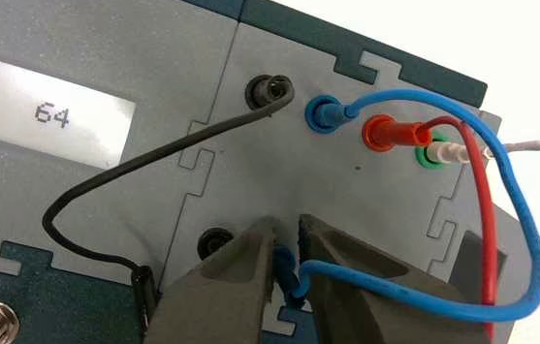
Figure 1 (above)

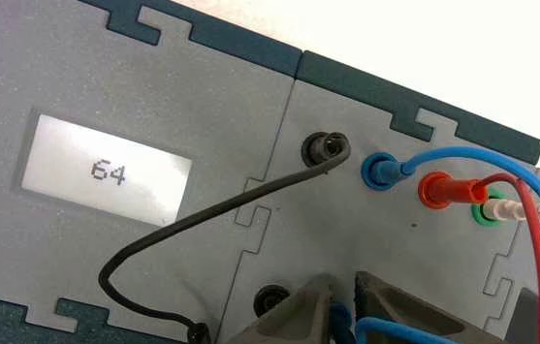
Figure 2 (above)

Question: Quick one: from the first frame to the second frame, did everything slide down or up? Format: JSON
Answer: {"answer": "down"}

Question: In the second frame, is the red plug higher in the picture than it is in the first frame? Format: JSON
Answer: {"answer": "no"}

